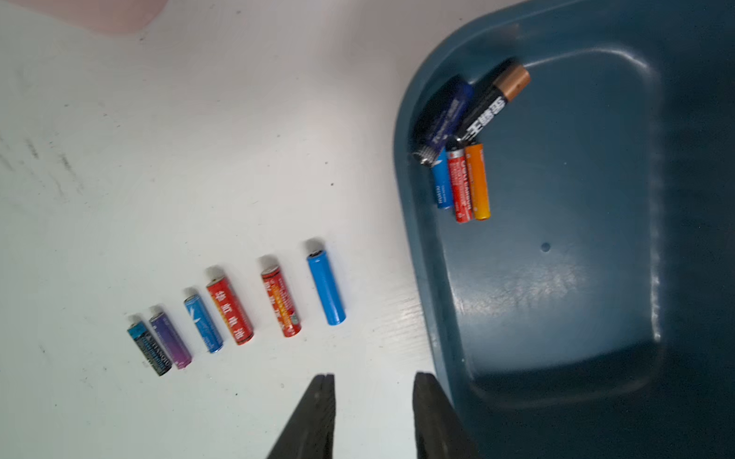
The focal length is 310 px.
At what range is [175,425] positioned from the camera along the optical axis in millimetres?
281

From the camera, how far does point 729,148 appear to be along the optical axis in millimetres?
147

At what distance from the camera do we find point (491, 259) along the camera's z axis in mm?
207

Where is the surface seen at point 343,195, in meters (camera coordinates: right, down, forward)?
(-0.016, -0.021, 0.206)

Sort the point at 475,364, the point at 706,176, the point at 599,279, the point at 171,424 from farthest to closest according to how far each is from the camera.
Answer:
the point at 171,424, the point at 475,364, the point at 599,279, the point at 706,176

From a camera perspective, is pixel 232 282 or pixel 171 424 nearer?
pixel 232 282

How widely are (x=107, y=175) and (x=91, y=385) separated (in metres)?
0.176

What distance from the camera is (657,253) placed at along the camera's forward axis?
0.633 ft

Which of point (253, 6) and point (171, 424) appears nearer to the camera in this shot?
point (253, 6)

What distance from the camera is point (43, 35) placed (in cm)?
19.8

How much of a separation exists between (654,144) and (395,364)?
0.703 ft

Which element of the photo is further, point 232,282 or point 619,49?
point 232,282

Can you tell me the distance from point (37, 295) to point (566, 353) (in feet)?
1.317

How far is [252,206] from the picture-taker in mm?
216

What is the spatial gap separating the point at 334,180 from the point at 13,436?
379 millimetres

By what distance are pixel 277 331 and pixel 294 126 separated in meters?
0.142

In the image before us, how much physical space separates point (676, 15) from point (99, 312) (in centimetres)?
39.6

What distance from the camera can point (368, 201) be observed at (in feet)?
0.674

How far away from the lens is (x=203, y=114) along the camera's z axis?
0.201 meters

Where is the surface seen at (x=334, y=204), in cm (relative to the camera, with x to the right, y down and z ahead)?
(-2.2, -1.6, 20.9)

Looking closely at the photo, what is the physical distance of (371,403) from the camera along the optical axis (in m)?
0.252

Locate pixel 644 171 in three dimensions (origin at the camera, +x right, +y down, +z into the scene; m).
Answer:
(0.167, -0.033, 0.181)

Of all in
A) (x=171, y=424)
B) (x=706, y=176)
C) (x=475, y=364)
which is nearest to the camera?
(x=706, y=176)
